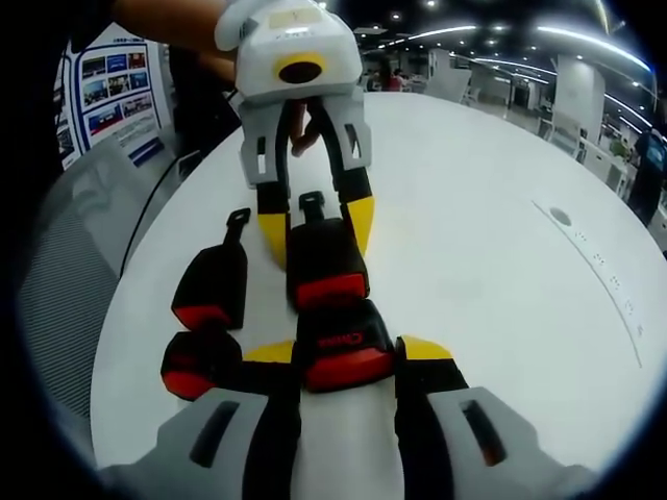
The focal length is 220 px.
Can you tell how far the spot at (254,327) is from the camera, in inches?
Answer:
The depth is 5.6 in.
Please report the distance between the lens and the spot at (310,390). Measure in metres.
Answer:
About 0.103 m from the camera.
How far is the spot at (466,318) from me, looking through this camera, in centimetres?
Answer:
13.2 cm from the camera.
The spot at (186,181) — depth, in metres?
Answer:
Its depth is about 0.389 m.
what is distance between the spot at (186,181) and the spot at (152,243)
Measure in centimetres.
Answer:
The distance is about 22.2 cm.
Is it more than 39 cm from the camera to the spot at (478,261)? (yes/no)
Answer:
no
